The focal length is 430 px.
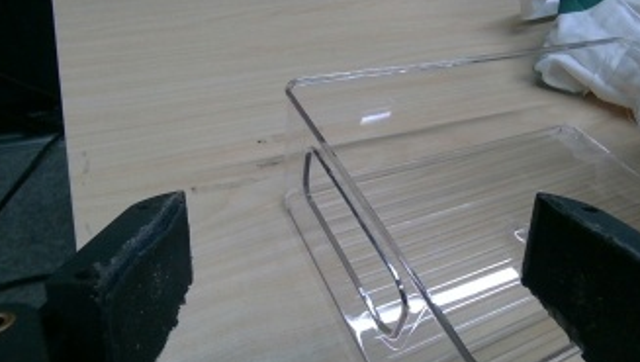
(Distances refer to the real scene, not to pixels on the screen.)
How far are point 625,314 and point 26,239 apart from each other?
109.9 centimetres

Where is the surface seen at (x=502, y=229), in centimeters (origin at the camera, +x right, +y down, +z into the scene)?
(11.4, 3.1, 26.4)

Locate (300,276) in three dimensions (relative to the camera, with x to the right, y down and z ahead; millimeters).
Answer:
(-10, 51, 227)

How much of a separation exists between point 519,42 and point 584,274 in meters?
0.455

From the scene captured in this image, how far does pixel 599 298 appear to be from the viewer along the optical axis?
0.261 ft

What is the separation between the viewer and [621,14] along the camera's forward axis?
0.365 m

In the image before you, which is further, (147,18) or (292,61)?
(147,18)

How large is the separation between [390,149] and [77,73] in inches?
10.12

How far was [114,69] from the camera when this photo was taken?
0.352m

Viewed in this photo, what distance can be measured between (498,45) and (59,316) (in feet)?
1.600

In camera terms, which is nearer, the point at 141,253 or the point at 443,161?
the point at 141,253

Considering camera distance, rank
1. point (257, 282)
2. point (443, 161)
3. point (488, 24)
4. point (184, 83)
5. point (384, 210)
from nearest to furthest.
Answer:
point (257, 282) < point (384, 210) < point (443, 161) < point (184, 83) < point (488, 24)

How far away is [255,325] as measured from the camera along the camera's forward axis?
0.205 metres

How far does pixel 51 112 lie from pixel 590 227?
1307 millimetres

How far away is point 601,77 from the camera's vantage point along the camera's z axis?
14.44 inches

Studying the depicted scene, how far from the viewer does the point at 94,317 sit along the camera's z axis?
2.44 inches

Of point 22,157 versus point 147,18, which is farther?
point 22,157

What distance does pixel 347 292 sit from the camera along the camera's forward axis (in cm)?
22.1

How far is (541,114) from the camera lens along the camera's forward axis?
36.6 cm

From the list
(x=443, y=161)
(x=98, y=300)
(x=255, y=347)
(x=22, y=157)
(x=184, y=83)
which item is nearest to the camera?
(x=98, y=300)

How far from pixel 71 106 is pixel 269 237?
0.623 ft

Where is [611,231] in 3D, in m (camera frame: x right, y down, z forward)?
(0.056, 0.010, 0.080)

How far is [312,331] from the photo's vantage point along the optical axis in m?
0.205
